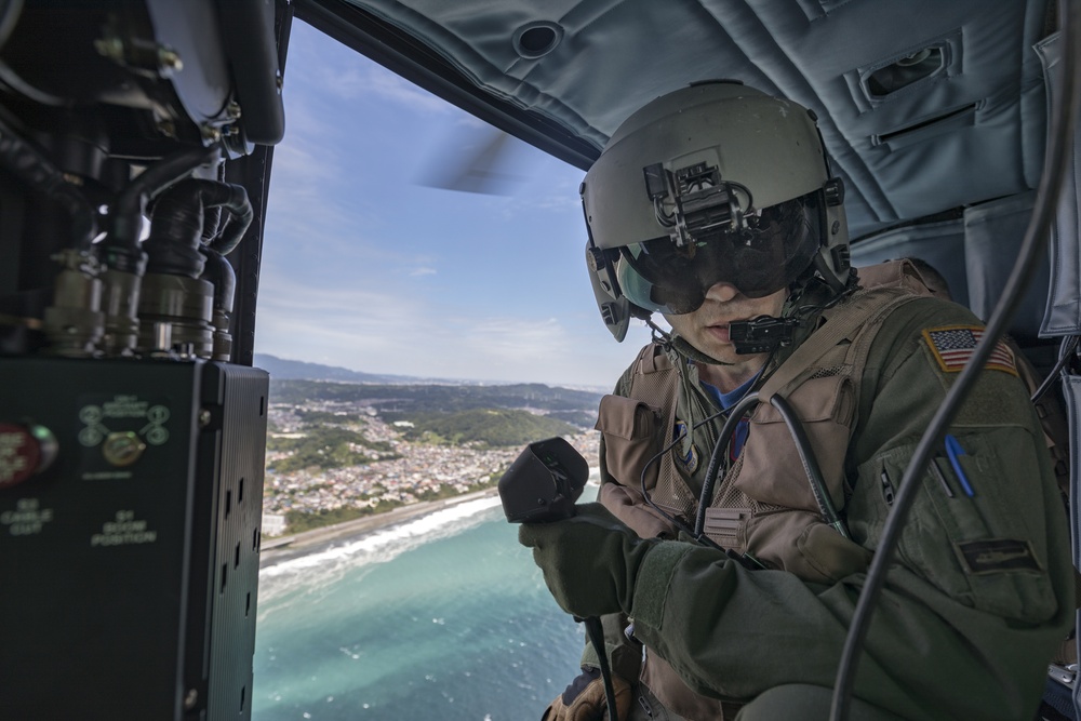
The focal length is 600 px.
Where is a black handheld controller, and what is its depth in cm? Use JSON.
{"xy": [543, 482], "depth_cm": 53.2}
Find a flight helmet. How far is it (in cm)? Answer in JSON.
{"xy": [710, 204], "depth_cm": 56.4}
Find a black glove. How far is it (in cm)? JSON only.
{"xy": [587, 560], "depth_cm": 51.0}
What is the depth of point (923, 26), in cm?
69.3
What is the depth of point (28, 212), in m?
0.363
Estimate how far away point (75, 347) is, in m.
0.332
